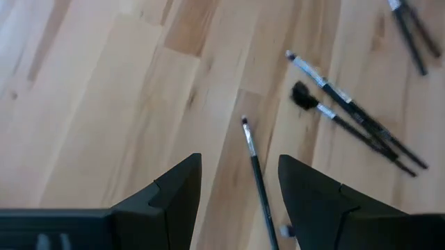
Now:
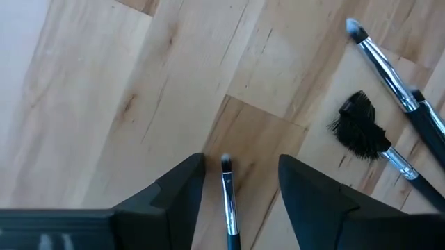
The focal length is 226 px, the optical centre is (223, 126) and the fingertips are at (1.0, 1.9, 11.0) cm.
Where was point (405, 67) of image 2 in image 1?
[317, 68]
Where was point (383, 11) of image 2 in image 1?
[301, 46]
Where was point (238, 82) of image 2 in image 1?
[243, 83]
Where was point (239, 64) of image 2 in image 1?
[243, 74]
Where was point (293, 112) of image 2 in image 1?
[271, 93]
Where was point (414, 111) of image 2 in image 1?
[324, 86]
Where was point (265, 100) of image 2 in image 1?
[258, 88]
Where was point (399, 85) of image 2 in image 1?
[315, 75]
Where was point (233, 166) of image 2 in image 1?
[248, 120]
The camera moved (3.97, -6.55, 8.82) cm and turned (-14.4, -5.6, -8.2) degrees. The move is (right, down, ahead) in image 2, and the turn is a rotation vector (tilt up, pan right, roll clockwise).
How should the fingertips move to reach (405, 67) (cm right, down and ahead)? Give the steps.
In image 1: (317, 68)
Lens distortion: small
Without the rotation = (317, 68) rotated by (14.4, 5.6, 8.2) degrees = (368, 16)
Parallax in y = 16 - 67 = -51 px
Pixels from centre = 16 - 126 = -110 px
Depth = (focal length * move down - pixels from centre * move ahead) / parallax = (226 * (-6.55) - (-110) * 8.82) / (-51) = (-1480.3 - (-970.2)) / (-51) = -510.1 / (-51) = 10.0 cm
Right of the camera ≈ 8.2 cm
Down from the camera ≈ -2.7 cm
From the fingertips = (right, down, depth) - fingertips = (8.2, -2.7, 10.0) - (1.0, 1.9, 11.0) = (7.2, -4.6, -1.0) cm
If I closed now, would that point be between the fingertips? no
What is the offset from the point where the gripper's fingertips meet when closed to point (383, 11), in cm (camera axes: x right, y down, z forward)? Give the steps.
In image 1: (301, 46)
Lens distortion: small
Without the rotation = (301, 46) rotated by (14.4, 5.6, 8.2) degrees = (356, -15)
Parallax in x = 356 - 383 = -27 px
Pixels from centre = 356 - 223 = 133 px
Depth = (focal length * move right - pixels from centre * move ahead) / parallax = (226 * 3.97 - 133 * 8.82) / (-27) = (897.22 - 1173.06) / (-27) = -275.84 / (-27) = 10.2 cm
Right of the camera = (x - centre x) * depth / focal length = (383 - 223) * 10.2 / 226 = 7.2 cm
Down from the camera = (y - centre y) * depth / focal length = (11 - 126) * 10.2 / 226 = -5.2 cm
From the fingertips = (right, down, depth) - fingertips = (7.2, -5.2, 10.2) - (1.0, 1.9, 11.0) = (6.2, -7.1, -0.8) cm
If I closed now, would that point be between the fingertips? no
